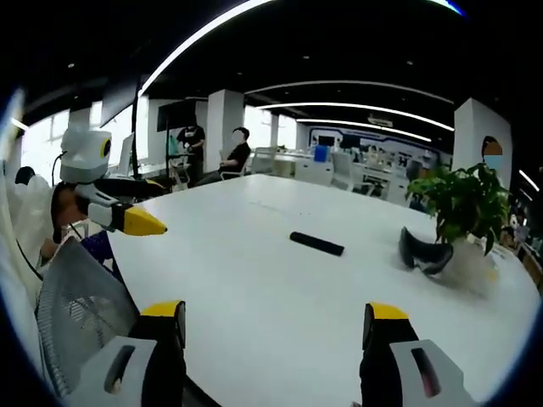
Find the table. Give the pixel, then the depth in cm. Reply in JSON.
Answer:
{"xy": [254, 314], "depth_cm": 25.4}

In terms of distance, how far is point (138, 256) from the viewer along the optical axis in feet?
1.138

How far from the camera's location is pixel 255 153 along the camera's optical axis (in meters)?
2.643

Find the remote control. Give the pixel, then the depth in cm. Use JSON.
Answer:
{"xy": [316, 244], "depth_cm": 44.9}

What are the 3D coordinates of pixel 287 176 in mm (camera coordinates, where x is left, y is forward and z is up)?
(-248, 3085, 745)

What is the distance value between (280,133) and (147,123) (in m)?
3.936

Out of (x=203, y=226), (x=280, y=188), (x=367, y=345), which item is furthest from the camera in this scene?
(x=280, y=188)

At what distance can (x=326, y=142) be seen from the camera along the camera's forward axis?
5.075 meters

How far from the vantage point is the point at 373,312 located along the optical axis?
3.23 inches

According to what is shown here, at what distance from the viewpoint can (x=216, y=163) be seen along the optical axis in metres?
3.763

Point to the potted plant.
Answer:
[463,199]

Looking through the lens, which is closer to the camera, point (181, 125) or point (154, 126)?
point (181, 125)

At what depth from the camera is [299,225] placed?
56.6 centimetres

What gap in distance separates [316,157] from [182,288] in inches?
134.88

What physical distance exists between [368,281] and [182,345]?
1.182 ft

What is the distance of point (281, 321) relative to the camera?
24.3 cm

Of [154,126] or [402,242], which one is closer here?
[402,242]

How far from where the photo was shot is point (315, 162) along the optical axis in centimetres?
291.2

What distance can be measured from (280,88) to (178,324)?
4.759 meters

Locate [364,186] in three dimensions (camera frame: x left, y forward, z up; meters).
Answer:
(-1.169, 2.059, 0.412)
